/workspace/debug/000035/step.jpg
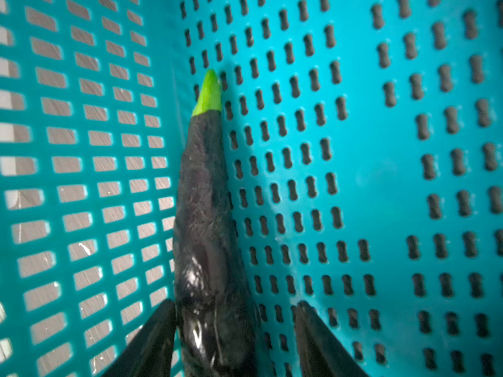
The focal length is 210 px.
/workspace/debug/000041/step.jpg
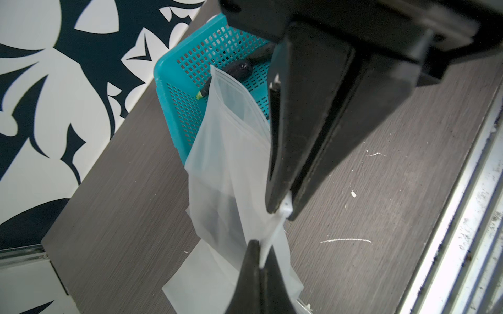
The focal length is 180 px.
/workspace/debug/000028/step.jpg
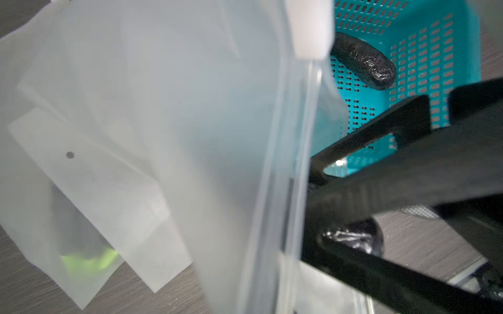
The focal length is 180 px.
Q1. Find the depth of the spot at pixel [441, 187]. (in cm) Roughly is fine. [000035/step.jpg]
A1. 9

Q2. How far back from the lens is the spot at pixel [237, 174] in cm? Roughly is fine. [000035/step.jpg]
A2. 12

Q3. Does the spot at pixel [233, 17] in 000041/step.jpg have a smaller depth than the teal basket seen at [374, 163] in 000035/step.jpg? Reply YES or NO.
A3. YES

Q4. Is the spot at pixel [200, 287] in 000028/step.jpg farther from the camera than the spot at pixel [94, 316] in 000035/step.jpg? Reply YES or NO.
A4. YES

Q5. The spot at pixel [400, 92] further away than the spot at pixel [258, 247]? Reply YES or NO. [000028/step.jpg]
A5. YES

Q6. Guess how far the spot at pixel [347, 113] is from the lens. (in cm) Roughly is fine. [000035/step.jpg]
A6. 10

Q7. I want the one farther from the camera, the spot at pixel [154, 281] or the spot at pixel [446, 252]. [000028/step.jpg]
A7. spot at pixel [446, 252]

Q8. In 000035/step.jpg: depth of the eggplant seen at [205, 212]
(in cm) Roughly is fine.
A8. 10

